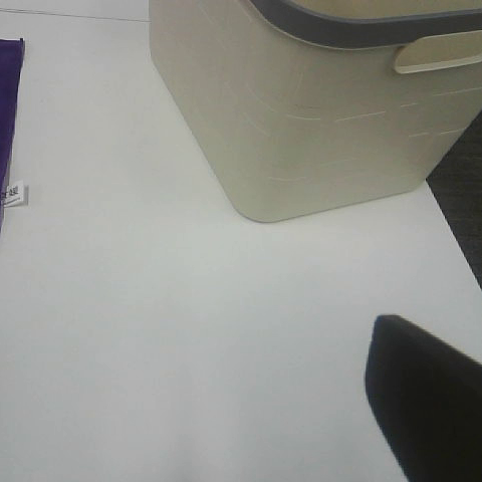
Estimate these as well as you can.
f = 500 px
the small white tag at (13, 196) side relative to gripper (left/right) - Left.
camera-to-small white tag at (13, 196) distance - 45.7 cm.
